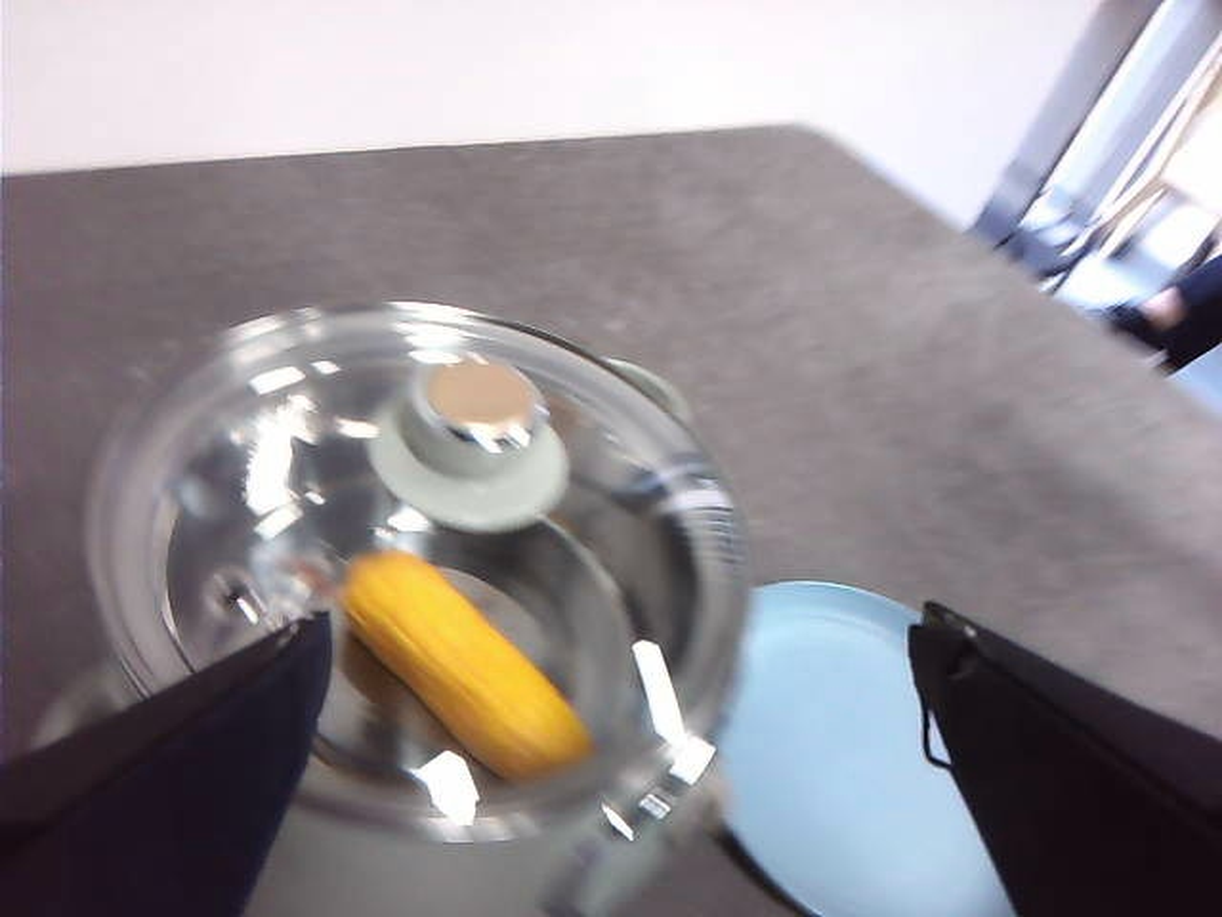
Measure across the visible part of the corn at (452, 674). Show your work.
Physical span: about 4.1 cm
Edges: (424, 703), (497, 630)
Apparent span = sqrt((497 - 424)^2 + (703 - 630)^2) = 103 px
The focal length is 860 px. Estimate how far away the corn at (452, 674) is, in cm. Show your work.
Depth = focal length * physical span / apparent span = 860 * 4.1 / 103 = 34.2 cm
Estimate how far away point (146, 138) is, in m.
0.675
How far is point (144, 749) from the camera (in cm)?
8.9
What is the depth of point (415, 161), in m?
0.799
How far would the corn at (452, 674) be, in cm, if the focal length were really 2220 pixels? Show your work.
Depth = focal length * physical span / apparent span = 2220 * 4.1 / 103 = 88.4 cm
